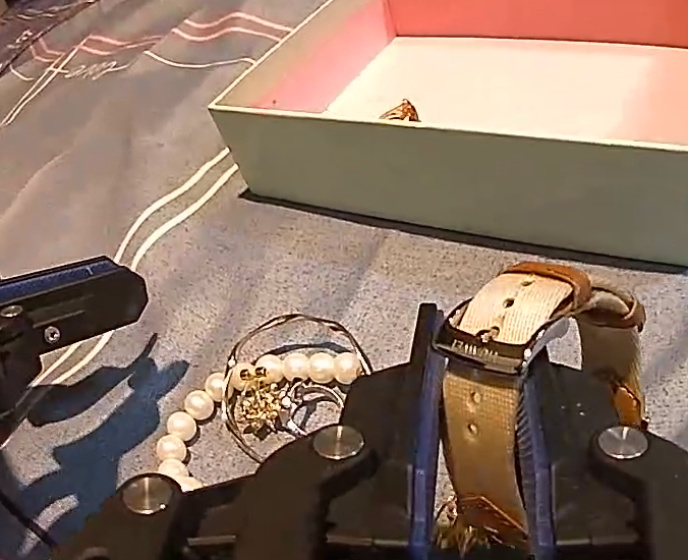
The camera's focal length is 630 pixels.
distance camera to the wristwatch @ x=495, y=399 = 10.3 centimetres
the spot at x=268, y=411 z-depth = 19.3 centimetres
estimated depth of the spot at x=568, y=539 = 6.8 centimetres
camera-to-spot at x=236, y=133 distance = 25.7 centimetres
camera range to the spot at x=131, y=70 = 41.4 centimetres
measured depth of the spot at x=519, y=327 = 10.6 centimetres
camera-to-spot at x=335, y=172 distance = 23.8 centimetres
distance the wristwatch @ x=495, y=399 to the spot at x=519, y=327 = 1.3 centimetres
